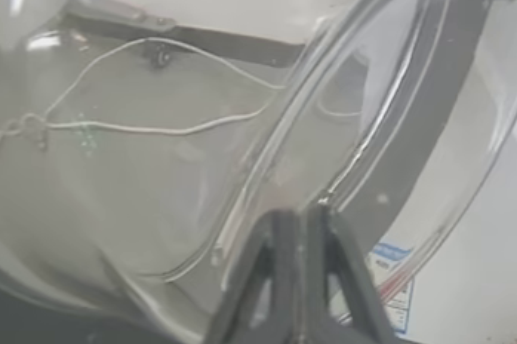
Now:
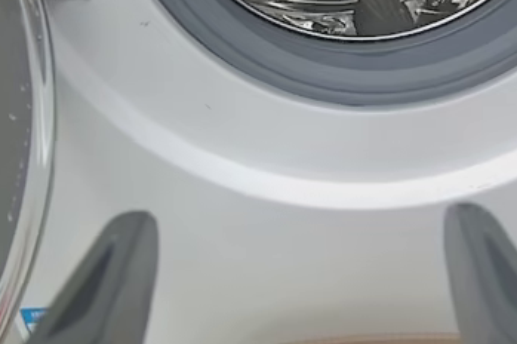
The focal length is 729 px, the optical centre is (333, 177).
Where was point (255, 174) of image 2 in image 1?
out of view
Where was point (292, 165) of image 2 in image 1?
out of view
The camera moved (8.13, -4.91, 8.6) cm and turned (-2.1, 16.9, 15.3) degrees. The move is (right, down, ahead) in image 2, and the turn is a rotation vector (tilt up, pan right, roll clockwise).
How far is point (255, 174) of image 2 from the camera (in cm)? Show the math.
Match in image 1: out of view, so can't triangulate
Estimated depth ~ 53.4 cm
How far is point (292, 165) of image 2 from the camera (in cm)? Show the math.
Match in image 1: out of view, so can't triangulate
Estimated depth ~ 53.6 cm
